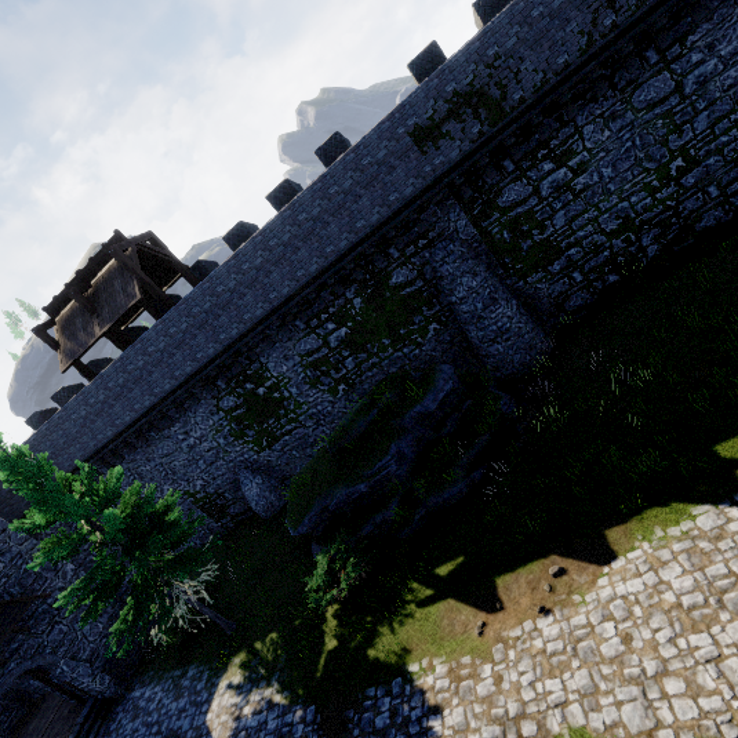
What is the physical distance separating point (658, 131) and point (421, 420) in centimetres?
1234

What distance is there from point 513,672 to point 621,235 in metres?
14.3

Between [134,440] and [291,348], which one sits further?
[134,440]

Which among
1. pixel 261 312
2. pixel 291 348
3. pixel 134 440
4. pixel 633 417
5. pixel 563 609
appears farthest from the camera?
pixel 134 440

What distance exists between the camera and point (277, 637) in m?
15.0

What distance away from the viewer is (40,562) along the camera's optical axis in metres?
13.4

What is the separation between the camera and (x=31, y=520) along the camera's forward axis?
13835mm

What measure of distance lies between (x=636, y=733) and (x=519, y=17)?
17.1 m

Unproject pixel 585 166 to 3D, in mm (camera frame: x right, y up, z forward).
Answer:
(7415, 6988, 14737)

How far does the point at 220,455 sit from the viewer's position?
22635 millimetres

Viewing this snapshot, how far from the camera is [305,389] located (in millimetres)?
20208

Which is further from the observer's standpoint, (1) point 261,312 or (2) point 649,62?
(1) point 261,312

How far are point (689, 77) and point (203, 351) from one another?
19835mm

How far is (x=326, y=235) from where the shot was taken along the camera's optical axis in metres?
16.1

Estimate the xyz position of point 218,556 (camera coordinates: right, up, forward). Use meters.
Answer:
(-7.54, -9.33, 22.66)

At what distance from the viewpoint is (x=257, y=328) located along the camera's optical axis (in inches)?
727

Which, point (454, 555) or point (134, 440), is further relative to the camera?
point (134, 440)

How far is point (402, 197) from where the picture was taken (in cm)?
1528

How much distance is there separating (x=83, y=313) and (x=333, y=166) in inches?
532

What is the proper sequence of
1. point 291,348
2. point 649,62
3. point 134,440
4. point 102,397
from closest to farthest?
point 649,62 < point 291,348 < point 102,397 < point 134,440

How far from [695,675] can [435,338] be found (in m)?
13.0

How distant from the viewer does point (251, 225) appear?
21.1 metres

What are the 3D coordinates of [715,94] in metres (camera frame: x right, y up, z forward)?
(10.91, 8.69, 13.42)
